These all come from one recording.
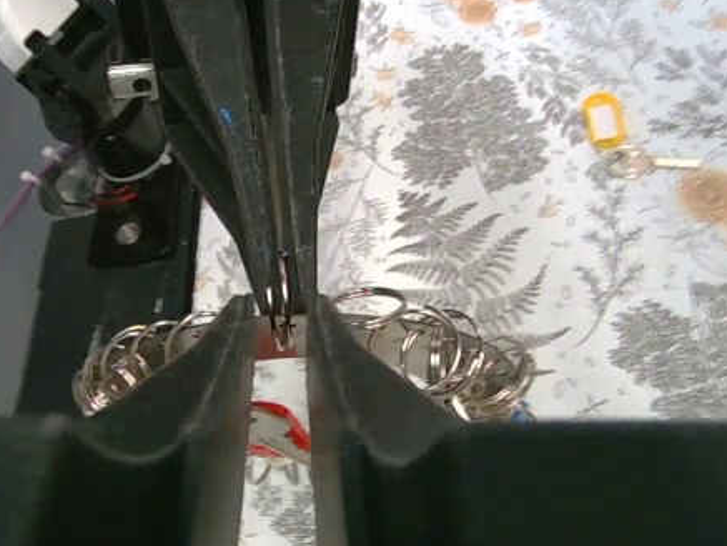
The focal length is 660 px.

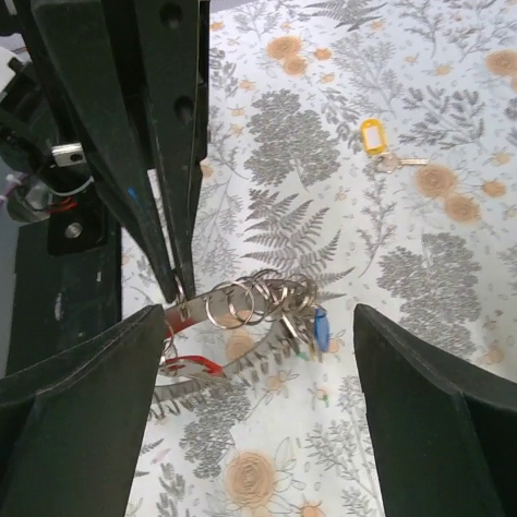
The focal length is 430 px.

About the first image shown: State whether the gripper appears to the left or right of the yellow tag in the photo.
left
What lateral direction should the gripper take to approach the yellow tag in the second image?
right
